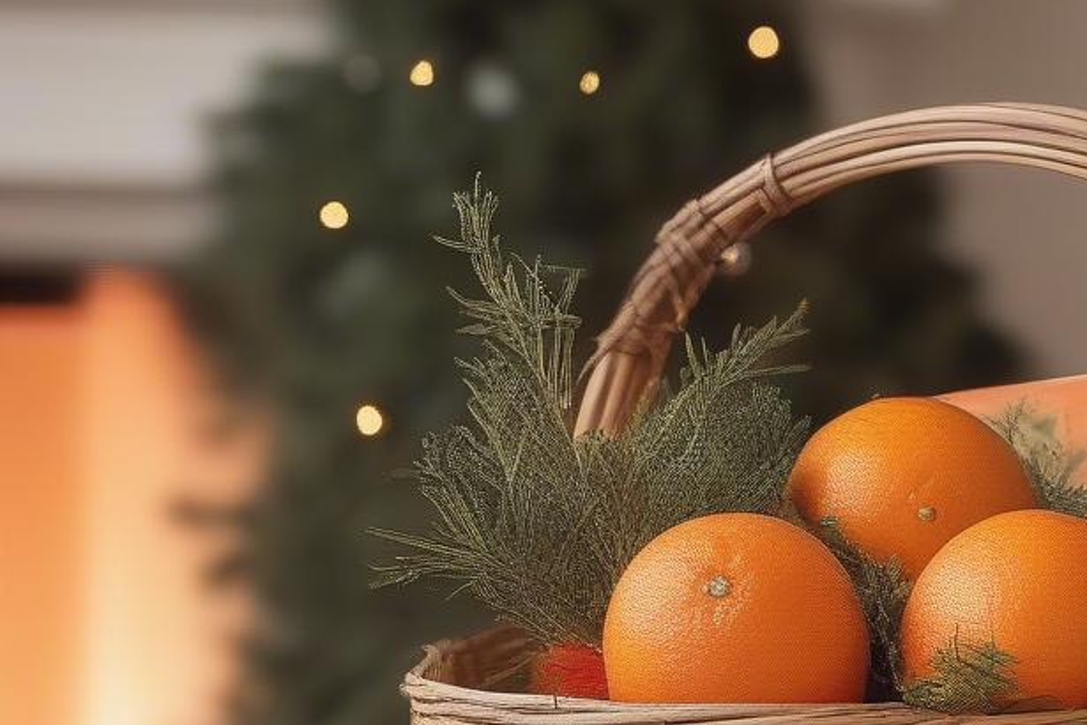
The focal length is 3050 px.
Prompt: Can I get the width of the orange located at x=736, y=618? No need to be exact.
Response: 76 millimeters

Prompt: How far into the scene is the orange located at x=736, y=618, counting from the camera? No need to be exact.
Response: 874 millimeters

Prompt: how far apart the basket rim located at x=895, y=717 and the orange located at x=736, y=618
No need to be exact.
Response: 59 millimeters

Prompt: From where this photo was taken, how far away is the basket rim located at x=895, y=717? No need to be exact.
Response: 847 millimeters

